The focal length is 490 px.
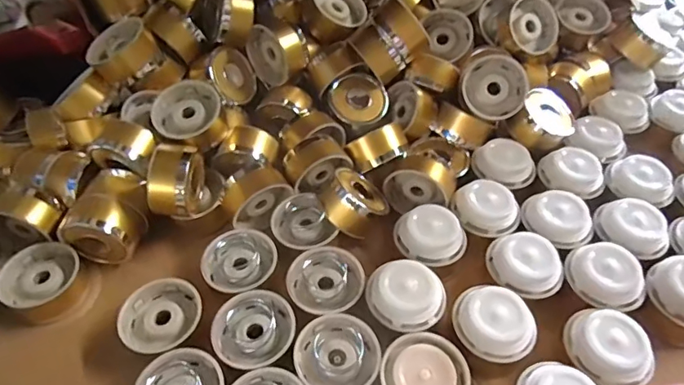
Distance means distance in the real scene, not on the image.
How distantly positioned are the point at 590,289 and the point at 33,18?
735 millimetres

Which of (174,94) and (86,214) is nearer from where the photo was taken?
(86,214)

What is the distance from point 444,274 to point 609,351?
13.9cm

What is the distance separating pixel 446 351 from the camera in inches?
15.26

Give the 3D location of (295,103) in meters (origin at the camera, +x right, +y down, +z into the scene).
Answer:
(-0.050, -0.097, 0.531)

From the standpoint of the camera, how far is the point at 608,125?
53.3cm

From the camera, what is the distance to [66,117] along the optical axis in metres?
0.501

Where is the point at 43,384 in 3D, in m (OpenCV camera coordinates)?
(-0.244, 0.157, 0.397)

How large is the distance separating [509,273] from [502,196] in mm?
85

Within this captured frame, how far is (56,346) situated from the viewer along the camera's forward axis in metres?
0.421

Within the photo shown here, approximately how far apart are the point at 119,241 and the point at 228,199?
105mm

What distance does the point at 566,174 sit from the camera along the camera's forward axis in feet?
1.618

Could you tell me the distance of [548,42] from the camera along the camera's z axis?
573 mm

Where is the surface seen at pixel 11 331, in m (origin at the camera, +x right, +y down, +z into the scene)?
(-0.288, 0.121, 0.425)

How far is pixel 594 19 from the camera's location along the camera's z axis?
60.9 cm

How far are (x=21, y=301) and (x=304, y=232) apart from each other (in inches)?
10.17

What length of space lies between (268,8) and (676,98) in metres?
0.477

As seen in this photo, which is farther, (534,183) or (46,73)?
(46,73)

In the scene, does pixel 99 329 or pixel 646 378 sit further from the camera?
pixel 99 329

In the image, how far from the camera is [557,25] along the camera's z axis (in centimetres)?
56.7

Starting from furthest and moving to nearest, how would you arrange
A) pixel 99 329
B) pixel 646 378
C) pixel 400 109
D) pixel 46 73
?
pixel 46 73 → pixel 400 109 → pixel 99 329 → pixel 646 378

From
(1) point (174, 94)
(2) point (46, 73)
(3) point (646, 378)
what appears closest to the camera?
(3) point (646, 378)

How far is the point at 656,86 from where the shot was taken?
59.2 centimetres
